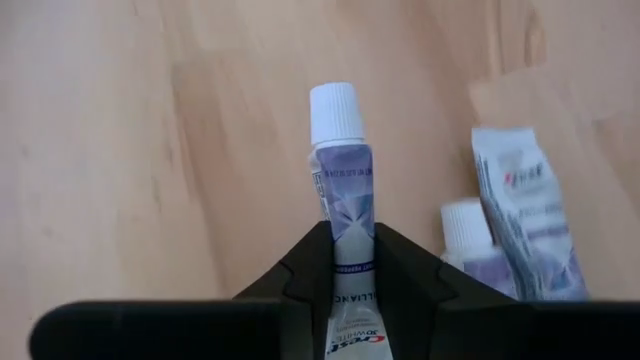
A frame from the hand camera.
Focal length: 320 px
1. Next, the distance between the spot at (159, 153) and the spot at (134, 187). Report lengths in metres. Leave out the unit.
0.021
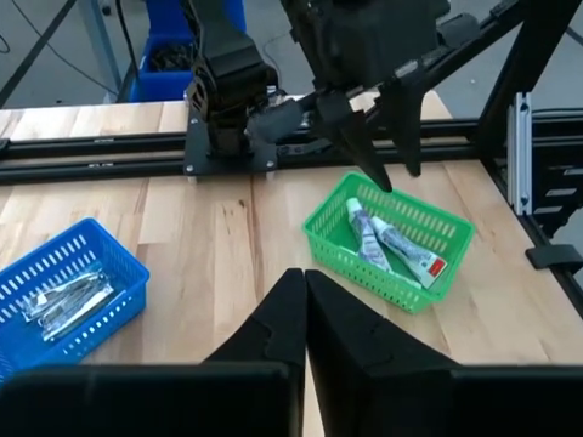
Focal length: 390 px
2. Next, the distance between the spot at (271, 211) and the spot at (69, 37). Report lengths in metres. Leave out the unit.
2.900
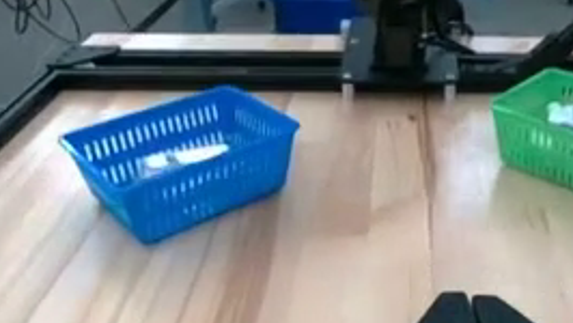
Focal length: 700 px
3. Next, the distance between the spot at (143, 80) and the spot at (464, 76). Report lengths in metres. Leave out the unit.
0.343
